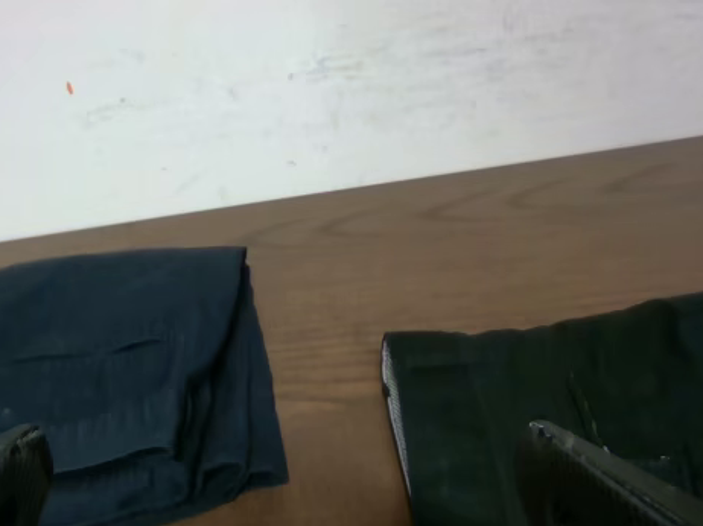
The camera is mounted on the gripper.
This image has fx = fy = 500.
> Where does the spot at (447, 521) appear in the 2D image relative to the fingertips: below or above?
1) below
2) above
1) below
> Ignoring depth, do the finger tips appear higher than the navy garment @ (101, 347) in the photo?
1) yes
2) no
2) no
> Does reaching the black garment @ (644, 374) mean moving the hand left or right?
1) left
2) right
2) right
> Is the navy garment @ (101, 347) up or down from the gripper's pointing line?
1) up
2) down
2) down
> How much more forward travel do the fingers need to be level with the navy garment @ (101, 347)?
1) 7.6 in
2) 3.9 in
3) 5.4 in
1) 7.6 in
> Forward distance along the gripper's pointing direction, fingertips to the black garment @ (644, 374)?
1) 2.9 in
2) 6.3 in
2) 6.3 in
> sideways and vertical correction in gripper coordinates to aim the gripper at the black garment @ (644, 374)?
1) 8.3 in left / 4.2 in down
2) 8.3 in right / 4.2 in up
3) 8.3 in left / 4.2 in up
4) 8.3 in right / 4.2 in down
4) 8.3 in right / 4.2 in down
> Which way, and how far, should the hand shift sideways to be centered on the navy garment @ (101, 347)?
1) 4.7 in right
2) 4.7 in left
2) 4.7 in left
